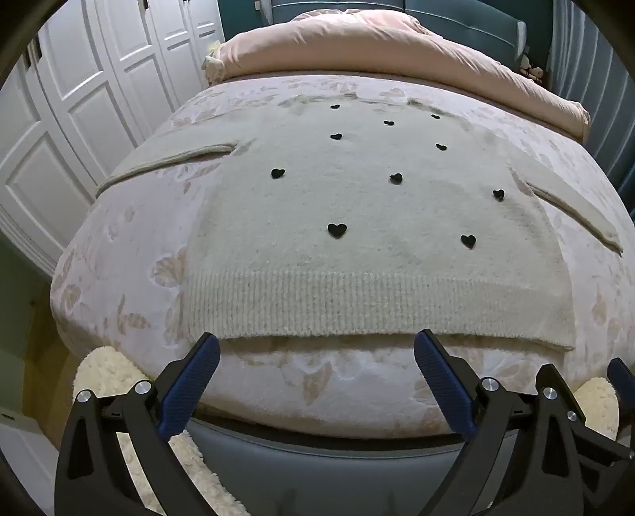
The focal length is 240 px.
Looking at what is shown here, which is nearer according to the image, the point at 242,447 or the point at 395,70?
the point at 242,447

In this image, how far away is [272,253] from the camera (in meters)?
0.238

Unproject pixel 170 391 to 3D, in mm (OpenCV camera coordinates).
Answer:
(-52, 43, 66)

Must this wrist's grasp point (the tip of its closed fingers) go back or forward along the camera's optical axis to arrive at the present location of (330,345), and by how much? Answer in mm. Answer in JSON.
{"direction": "forward", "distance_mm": 69}

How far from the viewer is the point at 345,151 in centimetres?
33.4

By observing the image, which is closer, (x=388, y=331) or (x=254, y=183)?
(x=388, y=331)

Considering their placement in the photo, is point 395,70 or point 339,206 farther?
point 395,70

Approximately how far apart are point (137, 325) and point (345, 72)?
0.880m

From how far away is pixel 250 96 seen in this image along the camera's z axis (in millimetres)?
527

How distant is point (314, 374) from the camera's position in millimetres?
191

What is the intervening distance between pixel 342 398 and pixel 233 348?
103 mm

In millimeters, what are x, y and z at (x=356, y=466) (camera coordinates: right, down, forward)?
(34, 187, 171)

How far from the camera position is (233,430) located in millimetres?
192

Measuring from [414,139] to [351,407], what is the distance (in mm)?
394

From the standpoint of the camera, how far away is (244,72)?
640 millimetres

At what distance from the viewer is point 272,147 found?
0.350 m

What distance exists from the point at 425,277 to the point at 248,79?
0.838 meters

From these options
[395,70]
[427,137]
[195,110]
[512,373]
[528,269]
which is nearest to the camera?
[512,373]

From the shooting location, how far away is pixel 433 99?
0.511m

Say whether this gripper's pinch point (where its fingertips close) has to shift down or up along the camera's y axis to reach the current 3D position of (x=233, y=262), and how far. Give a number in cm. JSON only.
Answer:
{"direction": "up", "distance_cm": 3.9}

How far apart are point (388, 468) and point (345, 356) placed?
0.126 metres

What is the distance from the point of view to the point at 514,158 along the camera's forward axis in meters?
0.343

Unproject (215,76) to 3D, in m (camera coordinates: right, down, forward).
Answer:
(-0.378, -0.688, 0.634)

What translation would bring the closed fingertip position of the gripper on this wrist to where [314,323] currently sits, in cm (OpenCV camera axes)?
(-0.4, 1.3, 7.0)

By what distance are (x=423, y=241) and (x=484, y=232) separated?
0.285ft

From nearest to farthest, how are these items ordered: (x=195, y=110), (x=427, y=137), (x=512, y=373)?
1. (x=512, y=373)
2. (x=427, y=137)
3. (x=195, y=110)

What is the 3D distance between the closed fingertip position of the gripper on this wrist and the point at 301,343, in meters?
0.079
